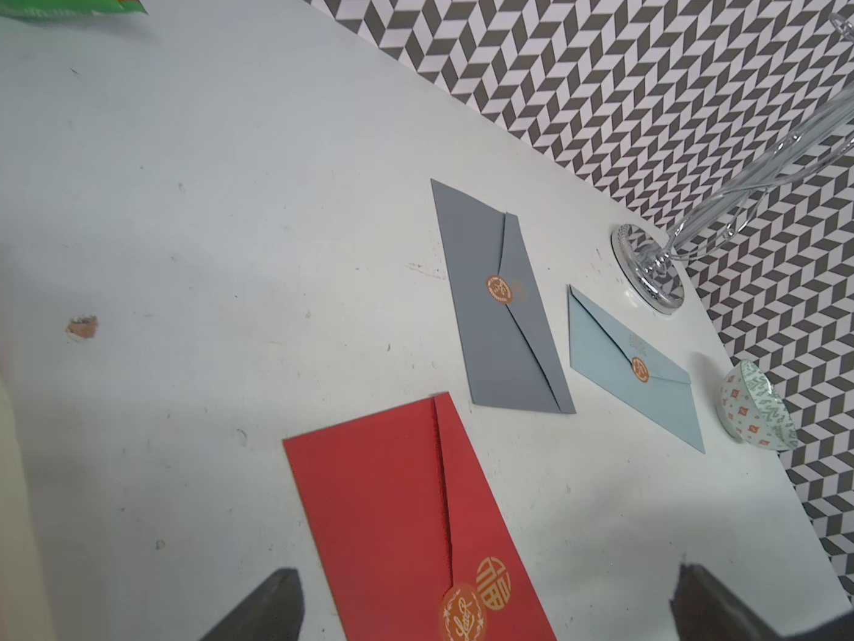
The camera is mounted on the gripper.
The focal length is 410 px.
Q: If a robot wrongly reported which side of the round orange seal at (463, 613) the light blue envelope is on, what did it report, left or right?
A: left
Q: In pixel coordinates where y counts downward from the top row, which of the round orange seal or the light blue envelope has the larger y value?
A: the round orange seal
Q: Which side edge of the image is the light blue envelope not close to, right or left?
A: left
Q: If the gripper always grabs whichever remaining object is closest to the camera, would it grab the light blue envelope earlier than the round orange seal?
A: no
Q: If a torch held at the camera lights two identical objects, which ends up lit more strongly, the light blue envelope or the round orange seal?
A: the round orange seal
